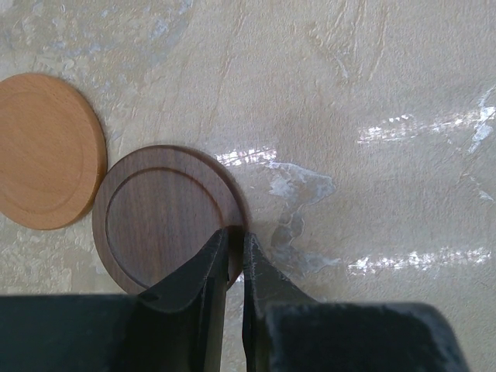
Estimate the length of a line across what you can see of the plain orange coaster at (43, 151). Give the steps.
Real size ≈ 8.7 cm
Edges: (53, 77), (53, 229)
Size in pixels = 229 - 77 = 152 px
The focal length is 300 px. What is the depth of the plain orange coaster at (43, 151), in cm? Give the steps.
Distance = focal length × real size / size in pixels = 300 × 8.7 / 152 = 17.2 cm
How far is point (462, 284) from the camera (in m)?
0.135
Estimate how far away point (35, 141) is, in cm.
17.2
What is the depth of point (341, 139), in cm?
14.0
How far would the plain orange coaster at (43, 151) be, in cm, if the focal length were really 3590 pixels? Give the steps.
Distance = focal length × real size / size in pixels = 3590 × 8.7 / 152 = 205.5 cm
